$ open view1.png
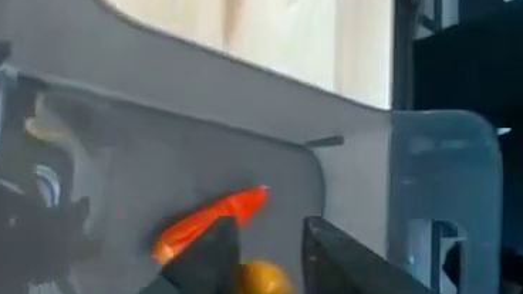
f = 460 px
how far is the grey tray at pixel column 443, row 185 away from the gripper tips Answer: 114 millimetres
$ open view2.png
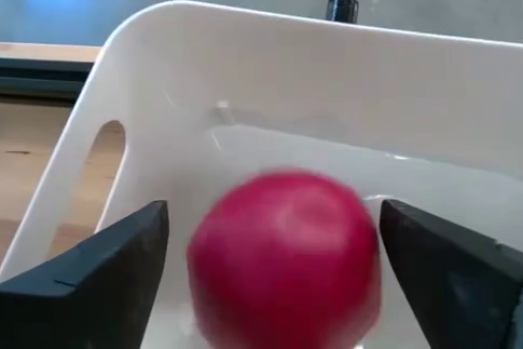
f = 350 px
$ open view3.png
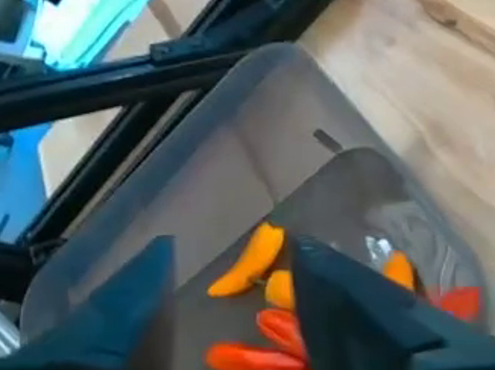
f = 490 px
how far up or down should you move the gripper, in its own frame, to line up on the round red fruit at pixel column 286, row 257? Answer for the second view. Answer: 3 millimetres down
